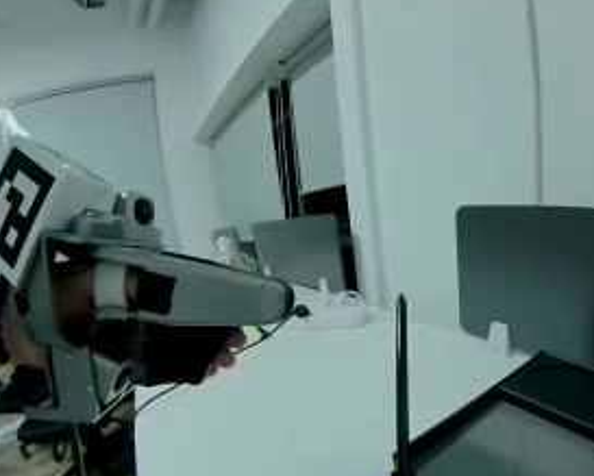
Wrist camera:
Find the depth of the spot at pixel column 386, row 211. In millimeters, please. Tell me briefly. It's roughly 868 millimeters from the lens.
the depth at the spot at pixel column 142, row 177? In millimeters, please. Tell me briefly. Close to 2733 millimeters.
In terms of distance to the camera, which is greater: the spot at pixel column 244, row 227 or the spot at pixel column 473, row 246? Tell me briefly. The spot at pixel column 244, row 227, it's more distant.
